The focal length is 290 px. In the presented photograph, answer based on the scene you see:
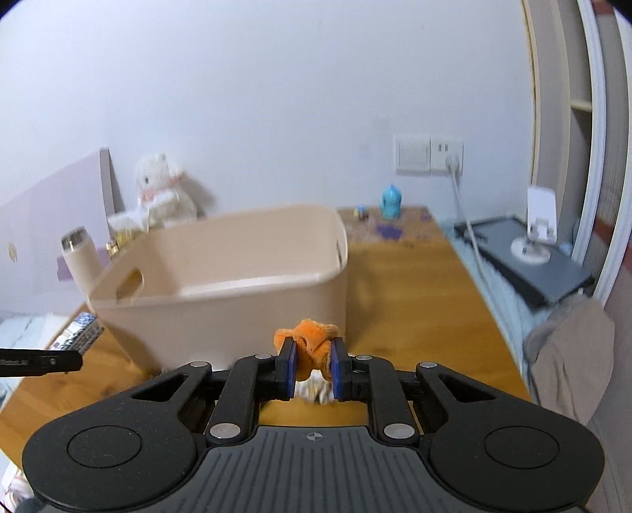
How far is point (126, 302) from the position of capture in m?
0.24

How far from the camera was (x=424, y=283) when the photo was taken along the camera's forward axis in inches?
16.22

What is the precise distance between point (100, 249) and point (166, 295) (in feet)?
1.64

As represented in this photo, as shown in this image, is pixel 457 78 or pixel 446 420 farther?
pixel 457 78

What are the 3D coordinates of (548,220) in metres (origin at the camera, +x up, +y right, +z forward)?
(0.108, 0.447, 0.426)

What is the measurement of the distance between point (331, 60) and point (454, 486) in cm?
70.0

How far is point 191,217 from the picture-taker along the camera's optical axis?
68.0cm

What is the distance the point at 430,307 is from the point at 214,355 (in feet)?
0.89

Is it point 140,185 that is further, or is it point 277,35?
point 140,185

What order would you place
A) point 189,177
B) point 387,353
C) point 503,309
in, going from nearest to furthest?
point 387,353, point 503,309, point 189,177

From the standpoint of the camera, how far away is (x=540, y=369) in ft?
1.15

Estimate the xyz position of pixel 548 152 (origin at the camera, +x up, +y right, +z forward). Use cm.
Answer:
(32.2, 60.2, 53.0)

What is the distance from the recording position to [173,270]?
44.0 cm

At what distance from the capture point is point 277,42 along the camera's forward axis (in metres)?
0.50

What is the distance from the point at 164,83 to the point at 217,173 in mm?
293

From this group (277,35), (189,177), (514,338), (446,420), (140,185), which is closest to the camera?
(446,420)

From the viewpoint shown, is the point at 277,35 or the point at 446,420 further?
the point at 277,35

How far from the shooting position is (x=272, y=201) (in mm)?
716

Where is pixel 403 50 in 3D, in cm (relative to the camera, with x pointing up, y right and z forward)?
(49.8, 19.4, 48.4)

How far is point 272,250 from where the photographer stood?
43.0 centimetres

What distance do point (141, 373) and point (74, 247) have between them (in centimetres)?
25.5

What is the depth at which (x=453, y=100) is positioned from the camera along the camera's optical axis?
1.747 feet

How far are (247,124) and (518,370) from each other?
0.70 metres
